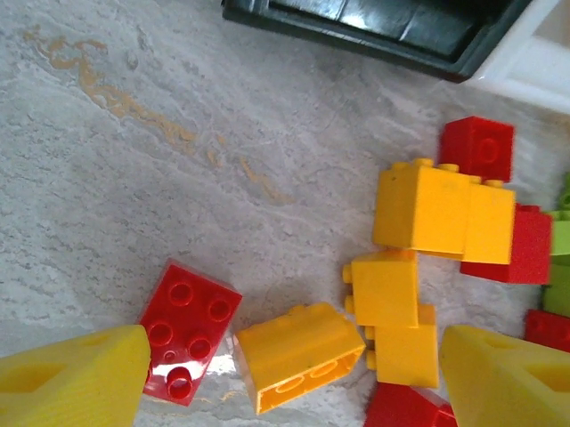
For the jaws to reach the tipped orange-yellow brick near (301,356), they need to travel 0 cm to the right, 4 cm down and 3 cm forward.
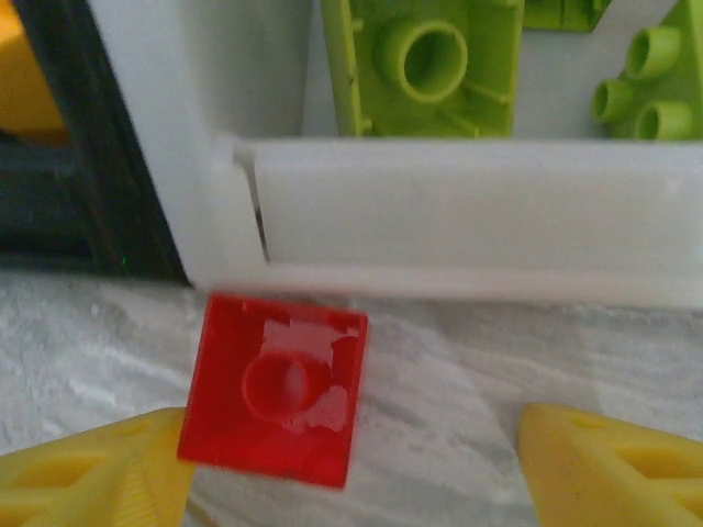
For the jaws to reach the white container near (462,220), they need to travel 2 cm to the right, 5 cm up and 1 cm back.
